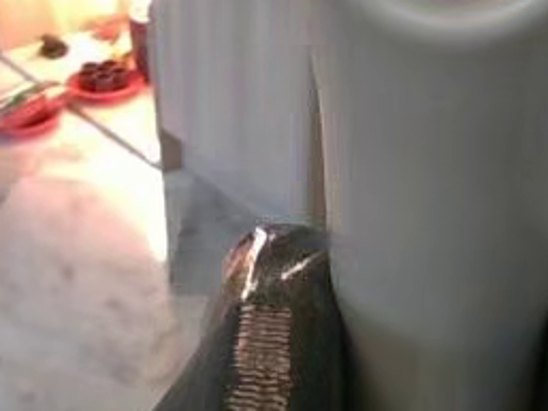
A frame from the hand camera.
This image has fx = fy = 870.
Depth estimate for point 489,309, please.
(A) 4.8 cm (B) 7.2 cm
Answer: B
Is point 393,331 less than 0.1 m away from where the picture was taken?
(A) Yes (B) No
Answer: A
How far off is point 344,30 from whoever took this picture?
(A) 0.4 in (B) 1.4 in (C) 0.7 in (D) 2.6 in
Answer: D
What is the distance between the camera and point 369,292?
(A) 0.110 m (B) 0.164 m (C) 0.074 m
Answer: C
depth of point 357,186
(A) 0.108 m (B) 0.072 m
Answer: B
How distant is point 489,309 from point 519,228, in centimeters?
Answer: 0.8 cm
